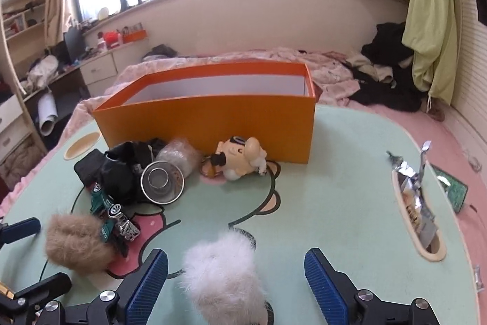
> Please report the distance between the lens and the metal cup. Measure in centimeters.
The distance from the camera to the metal cup comes out to 17.1 cm.
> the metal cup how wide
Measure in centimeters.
The width of the metal cup is 3.7 cm.
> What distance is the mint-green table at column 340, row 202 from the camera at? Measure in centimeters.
As far as I can tell, the mint-green table is 15.9 cm from the camera.
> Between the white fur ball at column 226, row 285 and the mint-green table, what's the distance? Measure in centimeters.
A string stretched from the white fur ball to the mint-green table would measure 11.7 cm.
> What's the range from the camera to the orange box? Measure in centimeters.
The camera sees the orange box at a depth of 17.6 cm.
